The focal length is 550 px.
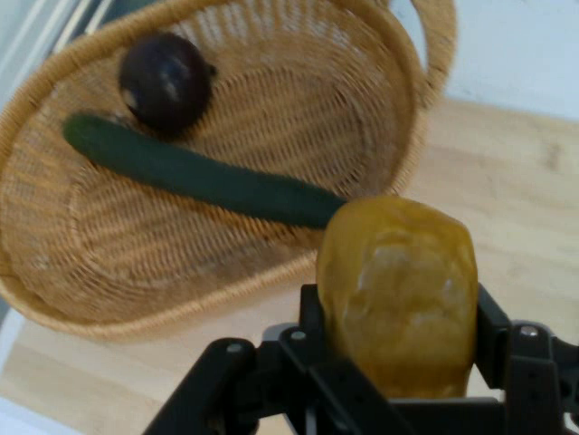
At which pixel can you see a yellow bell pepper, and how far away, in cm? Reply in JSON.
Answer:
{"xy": [397, 294], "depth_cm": 14.9}

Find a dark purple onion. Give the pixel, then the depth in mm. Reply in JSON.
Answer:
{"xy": [166, 82], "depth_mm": 427}

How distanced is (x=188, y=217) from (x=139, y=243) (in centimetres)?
4.7

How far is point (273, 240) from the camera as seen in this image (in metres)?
0.440

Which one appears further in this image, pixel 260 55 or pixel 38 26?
pixel 38 26

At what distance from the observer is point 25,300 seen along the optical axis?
401 mm

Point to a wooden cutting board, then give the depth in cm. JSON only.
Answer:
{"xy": [515, 181], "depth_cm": 41.8}

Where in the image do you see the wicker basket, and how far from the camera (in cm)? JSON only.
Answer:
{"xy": [181, 312], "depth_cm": 37.0}

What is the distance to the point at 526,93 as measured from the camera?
0.441 meters

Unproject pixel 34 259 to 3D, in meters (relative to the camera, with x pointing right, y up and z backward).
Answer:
(-0.209, -0.035, -0.453)

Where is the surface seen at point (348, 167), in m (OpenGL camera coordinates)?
(0.048, 0.041, -0.445)

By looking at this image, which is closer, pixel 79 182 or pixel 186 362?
pixel 186 362

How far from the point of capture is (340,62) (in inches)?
18.38

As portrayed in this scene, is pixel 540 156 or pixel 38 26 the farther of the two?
pixel 38 26

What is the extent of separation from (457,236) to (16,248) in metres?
0.393

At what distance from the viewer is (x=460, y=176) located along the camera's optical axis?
16.89 inches

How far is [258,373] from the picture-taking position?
0.130m

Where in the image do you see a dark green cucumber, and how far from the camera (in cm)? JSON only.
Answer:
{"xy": [200, 177], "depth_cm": 41.3}

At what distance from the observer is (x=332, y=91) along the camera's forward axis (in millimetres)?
470

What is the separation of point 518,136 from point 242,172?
0.217 metres

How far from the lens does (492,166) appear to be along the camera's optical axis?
1.398 ft

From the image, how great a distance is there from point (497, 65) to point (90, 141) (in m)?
0.342
